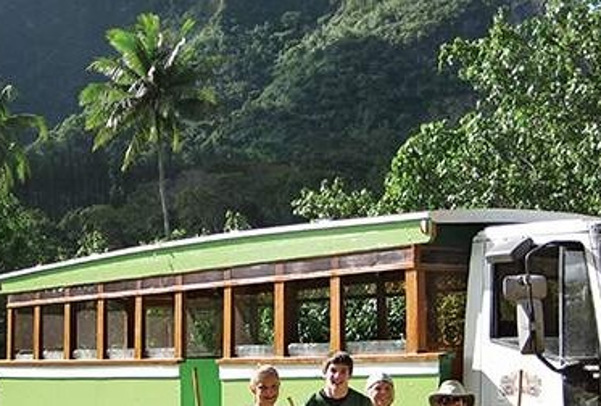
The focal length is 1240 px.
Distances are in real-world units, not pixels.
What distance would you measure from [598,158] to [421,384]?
1438cm

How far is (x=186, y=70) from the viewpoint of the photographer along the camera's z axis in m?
37.0

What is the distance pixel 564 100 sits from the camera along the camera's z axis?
23800mm

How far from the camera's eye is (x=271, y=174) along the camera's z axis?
7014 cm

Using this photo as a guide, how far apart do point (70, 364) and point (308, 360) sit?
419 centimetres

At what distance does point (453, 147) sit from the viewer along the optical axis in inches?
1042

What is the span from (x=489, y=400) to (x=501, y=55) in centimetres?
1781

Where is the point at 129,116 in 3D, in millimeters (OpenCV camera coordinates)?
(-5100, -2575, 36907)

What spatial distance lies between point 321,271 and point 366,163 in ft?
194

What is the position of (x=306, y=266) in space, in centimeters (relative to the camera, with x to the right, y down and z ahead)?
(5, 52, 1007)

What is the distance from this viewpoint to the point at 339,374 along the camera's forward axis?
7400 millimetres

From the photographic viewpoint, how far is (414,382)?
8949mm

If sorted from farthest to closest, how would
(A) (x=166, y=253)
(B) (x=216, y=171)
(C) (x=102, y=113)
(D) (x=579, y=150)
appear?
(B) (x=216, y=171) → (C) (x=102, y=113) → (D) (x=579, y=150) → (A) (x=166, y=253)

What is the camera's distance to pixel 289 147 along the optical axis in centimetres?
7764

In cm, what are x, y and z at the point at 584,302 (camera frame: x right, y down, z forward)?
(183, 64, 810)

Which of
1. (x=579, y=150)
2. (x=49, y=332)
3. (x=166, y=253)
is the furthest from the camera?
(x=579, y=150)

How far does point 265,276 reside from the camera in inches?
412

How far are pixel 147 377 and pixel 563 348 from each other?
16.0ft

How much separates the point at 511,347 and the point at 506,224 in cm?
101

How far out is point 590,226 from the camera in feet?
27.0

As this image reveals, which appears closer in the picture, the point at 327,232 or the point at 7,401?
the point at 327,232

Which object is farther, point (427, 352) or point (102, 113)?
point (102, 113)

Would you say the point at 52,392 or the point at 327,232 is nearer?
the point at 327,232
